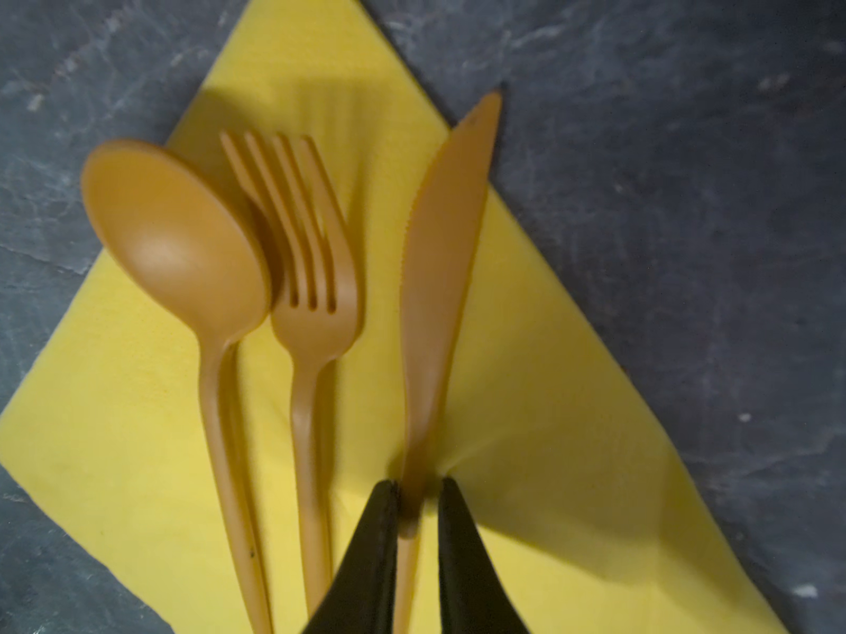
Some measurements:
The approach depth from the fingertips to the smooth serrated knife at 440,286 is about 0.7 cm.
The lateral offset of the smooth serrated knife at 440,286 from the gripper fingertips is 0.6 cm right.
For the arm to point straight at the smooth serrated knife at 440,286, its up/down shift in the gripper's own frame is 5.7 cm up.
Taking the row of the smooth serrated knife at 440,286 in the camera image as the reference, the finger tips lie below it.
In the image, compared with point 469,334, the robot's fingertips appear lower.
